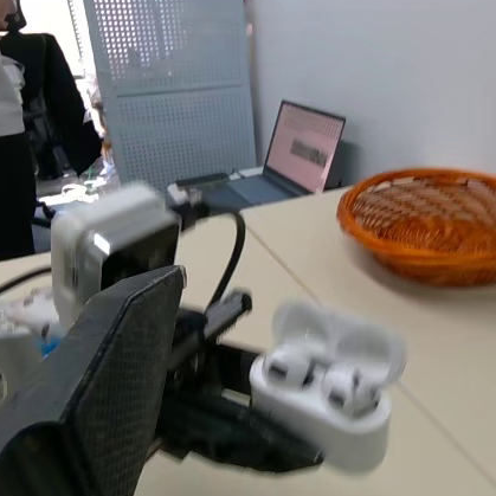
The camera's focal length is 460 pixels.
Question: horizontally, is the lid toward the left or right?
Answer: right

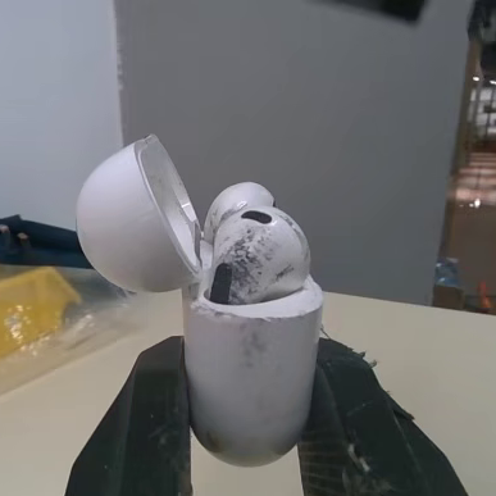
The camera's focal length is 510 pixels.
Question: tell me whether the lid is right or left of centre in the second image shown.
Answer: left

